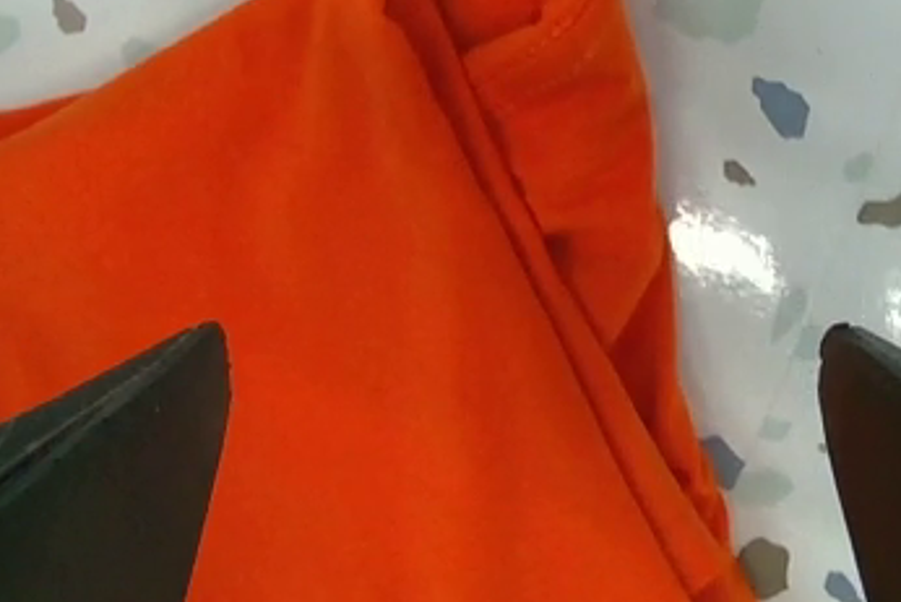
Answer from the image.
* **end effector advance needed to reach the cloth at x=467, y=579:** 0.3 inches
* **sideways alignment to the cloth:** 0.5 inches to the left
